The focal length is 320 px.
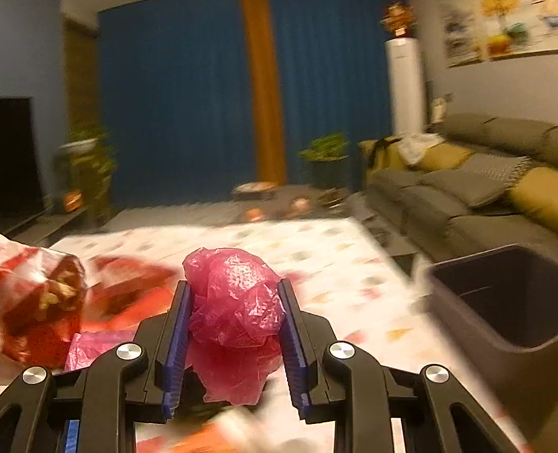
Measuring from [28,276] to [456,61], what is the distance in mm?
3392

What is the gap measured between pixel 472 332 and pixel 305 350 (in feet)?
0.97

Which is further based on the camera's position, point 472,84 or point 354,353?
point 472,84

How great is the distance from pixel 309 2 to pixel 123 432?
379.3 cm

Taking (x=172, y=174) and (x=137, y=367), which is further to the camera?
(x=172, y=174)

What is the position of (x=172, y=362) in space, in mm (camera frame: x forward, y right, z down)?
(73, -26, 35)

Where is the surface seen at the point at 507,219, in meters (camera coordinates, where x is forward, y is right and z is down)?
(1.413, 1.251, -0.024)

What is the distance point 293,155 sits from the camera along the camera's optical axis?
11.114ft

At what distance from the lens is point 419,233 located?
6.369 ft

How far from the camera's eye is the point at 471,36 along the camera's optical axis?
6.903ft

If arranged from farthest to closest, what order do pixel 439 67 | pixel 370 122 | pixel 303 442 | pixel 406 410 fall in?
pixel 370 122 → pixel 439 67 → pixel 303 442 → pixel 406 410

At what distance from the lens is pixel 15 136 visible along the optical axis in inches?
56.12

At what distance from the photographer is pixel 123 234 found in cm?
75.3

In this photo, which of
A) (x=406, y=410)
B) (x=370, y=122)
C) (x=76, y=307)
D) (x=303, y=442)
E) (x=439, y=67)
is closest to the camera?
(x=406, y=410)

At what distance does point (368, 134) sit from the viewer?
3.38 meters

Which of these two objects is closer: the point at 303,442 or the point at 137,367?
the point at 137,367

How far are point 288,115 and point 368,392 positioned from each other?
3415 mm

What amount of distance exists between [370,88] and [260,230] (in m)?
3.11

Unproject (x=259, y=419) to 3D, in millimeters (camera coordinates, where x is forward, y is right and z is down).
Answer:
(261, -12, 180)

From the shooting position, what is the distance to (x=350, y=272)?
1.745 feet

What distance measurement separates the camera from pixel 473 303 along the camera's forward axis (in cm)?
43.9

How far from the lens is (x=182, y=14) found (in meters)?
2.81

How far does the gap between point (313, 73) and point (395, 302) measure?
3221mm
